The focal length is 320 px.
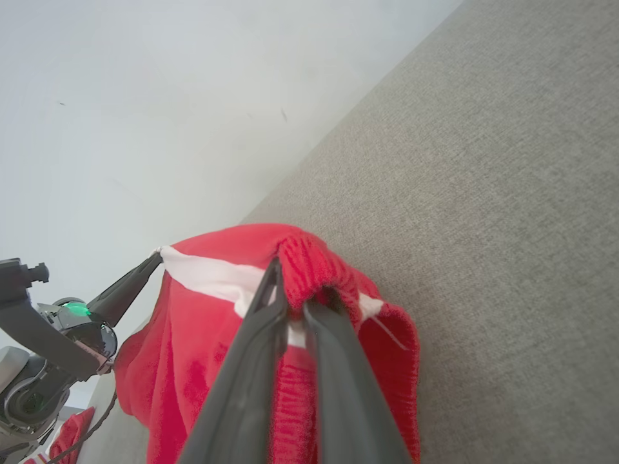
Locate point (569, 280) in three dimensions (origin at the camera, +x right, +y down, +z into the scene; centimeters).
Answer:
(8.1, 1.5, 9.7)

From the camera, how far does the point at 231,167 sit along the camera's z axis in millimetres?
470

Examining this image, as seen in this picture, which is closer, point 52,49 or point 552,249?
point 552,249

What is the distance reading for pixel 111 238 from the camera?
543 mm

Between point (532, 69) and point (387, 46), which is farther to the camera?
point (387, 46)

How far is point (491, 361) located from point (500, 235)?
45mm

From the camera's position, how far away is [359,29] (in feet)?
1.185

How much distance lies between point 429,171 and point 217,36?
0.316m

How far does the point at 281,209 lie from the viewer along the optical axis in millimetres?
261

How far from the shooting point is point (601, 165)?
0.103 metres

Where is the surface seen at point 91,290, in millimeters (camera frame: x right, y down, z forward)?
(-446, 120, 635)

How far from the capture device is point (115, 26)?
13.02 inches

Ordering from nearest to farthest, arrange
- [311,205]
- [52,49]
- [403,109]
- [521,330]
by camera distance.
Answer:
[521,330] → [403,109] → [311,205] → [52,49]

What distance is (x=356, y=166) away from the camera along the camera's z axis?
0.666 ft

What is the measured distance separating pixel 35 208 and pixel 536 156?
2.076 feet

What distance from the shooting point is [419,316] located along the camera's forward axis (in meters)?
0.127

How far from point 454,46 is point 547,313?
0.166m

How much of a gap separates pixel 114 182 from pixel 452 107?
0.473m

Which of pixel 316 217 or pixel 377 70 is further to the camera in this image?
pixel 377 70

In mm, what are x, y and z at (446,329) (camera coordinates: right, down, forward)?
(51, 36, 117)

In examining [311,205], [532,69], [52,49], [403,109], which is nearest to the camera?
[532,69]

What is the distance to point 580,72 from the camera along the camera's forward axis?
0.400 feet
